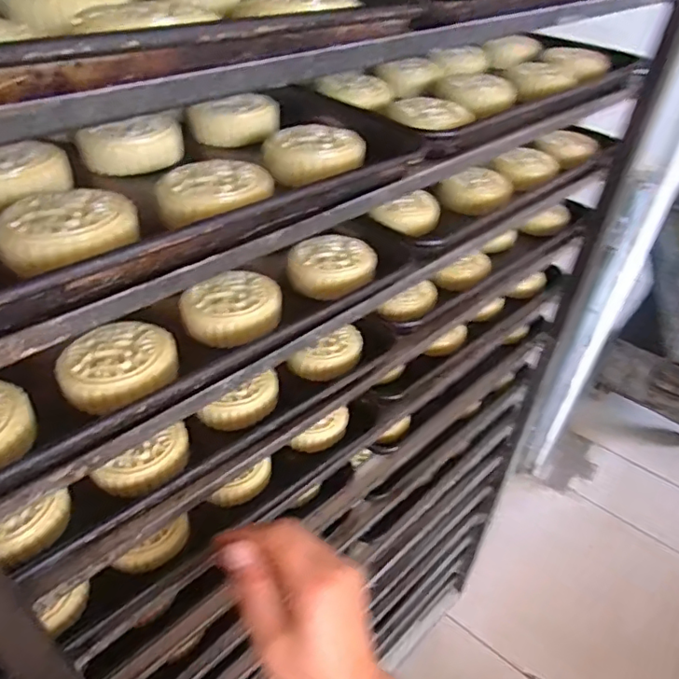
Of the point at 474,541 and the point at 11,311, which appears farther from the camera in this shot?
the point at 474,541

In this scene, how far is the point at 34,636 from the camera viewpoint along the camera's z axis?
1.073 ft

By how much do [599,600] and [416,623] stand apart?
0.573 meters

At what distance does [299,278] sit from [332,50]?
19.4 centimetres

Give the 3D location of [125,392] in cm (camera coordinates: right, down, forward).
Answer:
(-13.3, 3.3, 33.5)

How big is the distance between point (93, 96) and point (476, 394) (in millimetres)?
637

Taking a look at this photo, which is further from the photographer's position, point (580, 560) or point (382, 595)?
point (580, 560)

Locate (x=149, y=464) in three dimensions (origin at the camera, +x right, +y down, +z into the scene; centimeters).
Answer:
(-14.1, 9.3, 40.3)

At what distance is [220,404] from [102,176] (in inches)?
7.68

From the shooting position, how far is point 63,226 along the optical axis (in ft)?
0.943

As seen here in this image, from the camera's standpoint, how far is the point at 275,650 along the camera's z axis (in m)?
0.313

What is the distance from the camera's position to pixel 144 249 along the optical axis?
27.2cm

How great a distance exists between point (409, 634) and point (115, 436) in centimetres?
112.7

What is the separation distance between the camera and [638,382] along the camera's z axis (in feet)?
5.849

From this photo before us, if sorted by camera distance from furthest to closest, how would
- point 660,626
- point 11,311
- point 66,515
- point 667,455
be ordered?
point 667,455 → point 660,626 → point 66,515 → point 11,311

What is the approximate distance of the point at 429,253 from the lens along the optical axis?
478 millimetres

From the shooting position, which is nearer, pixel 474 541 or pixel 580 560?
pixel 474 541

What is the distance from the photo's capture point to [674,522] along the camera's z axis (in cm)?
160.0

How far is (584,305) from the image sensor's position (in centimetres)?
131.3

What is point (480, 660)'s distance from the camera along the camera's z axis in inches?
54.02

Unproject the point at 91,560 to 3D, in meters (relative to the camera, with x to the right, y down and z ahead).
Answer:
(-0.165, 0.147, 0.362)

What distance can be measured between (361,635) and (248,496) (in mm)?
196

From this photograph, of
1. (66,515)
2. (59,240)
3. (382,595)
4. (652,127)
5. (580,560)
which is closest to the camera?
(59,240)
